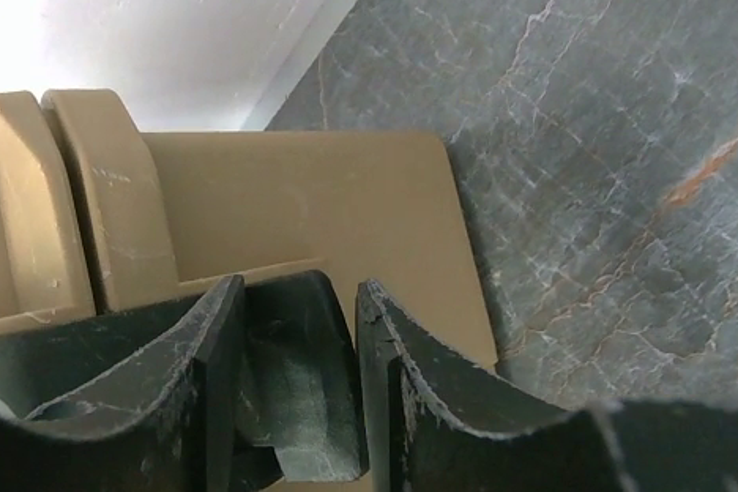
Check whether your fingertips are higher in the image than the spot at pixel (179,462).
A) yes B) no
A) yes
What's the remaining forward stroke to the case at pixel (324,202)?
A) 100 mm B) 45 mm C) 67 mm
C) 67 mm
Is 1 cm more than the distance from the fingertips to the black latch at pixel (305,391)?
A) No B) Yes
A) No
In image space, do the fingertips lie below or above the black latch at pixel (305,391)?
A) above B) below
A) above
